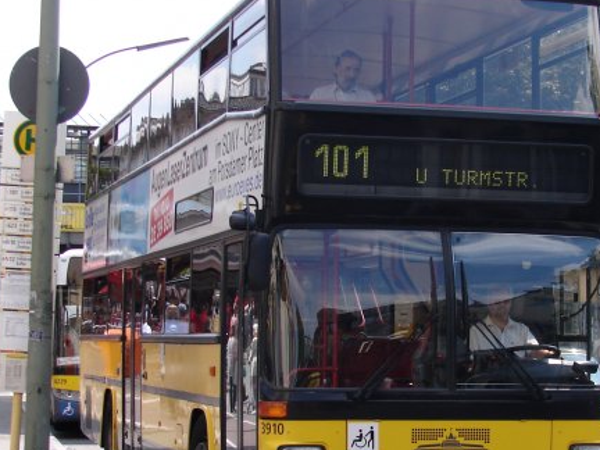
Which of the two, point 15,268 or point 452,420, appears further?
point 15,268

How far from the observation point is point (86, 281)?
20273mm

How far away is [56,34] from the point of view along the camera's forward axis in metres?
11.8

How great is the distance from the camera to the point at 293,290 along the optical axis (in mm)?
9950

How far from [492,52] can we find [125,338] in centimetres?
712

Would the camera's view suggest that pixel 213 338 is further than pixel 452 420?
Yes

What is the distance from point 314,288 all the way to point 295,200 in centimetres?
61

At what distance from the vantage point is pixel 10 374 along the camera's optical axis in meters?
13.4

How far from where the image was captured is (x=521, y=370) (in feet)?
33.1

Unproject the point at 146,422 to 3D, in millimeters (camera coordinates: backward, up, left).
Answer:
(-15024, -1965, 1522)

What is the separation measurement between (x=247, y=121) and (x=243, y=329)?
58.8 inches

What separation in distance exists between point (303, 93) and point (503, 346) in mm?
2180

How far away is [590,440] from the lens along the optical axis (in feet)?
33.4

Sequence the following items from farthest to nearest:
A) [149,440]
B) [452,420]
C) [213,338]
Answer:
[149,440] > [213,338] > [452,420]

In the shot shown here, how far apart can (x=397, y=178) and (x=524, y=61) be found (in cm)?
129

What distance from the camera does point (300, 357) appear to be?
32.4ft

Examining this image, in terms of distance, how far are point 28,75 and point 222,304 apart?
95.5 inches

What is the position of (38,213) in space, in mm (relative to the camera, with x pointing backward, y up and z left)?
(-11845, 91, 2035)

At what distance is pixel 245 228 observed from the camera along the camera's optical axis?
398 inches

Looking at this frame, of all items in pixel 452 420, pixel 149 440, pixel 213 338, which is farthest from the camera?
pixel 149 440

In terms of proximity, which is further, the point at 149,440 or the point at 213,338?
the point at 149,440

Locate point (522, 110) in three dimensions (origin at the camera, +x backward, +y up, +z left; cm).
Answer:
(-1049, 80, -156)

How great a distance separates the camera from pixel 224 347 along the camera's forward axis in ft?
37.3
